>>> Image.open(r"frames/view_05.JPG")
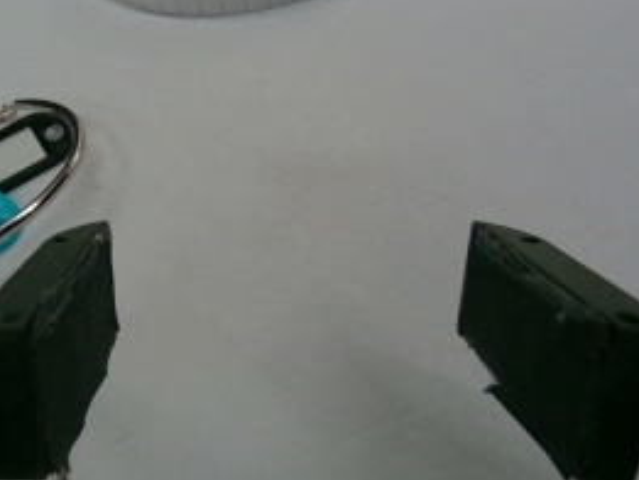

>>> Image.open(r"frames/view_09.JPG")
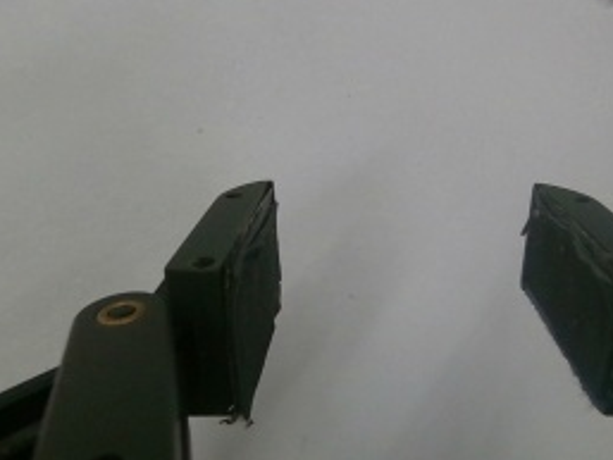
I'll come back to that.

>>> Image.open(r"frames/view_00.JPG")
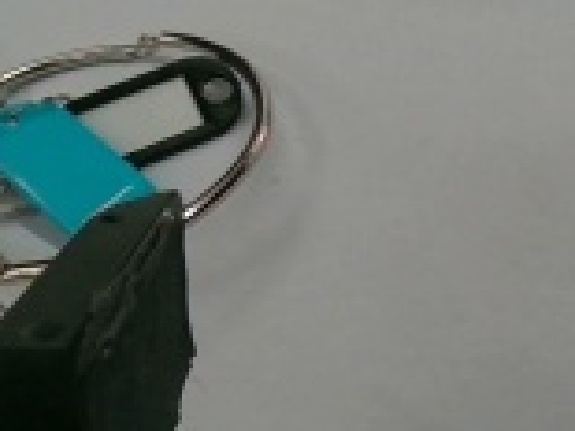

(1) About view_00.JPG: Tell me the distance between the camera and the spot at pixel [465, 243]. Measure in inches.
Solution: 7 inches from the camera.
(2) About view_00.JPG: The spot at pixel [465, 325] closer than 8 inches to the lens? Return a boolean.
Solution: true
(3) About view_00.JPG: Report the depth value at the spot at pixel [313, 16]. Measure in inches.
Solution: Approximately 9 inches.
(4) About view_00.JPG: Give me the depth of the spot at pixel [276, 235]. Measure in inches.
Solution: 7 inches or so.
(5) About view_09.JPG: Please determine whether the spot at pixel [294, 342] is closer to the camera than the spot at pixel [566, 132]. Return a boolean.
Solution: true
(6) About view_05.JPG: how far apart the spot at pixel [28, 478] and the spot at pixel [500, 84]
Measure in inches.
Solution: Straight line: 7 inches.
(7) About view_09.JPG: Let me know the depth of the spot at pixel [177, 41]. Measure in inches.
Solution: 7 inches or so.
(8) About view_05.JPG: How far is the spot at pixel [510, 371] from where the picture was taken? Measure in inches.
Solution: 3 inches.
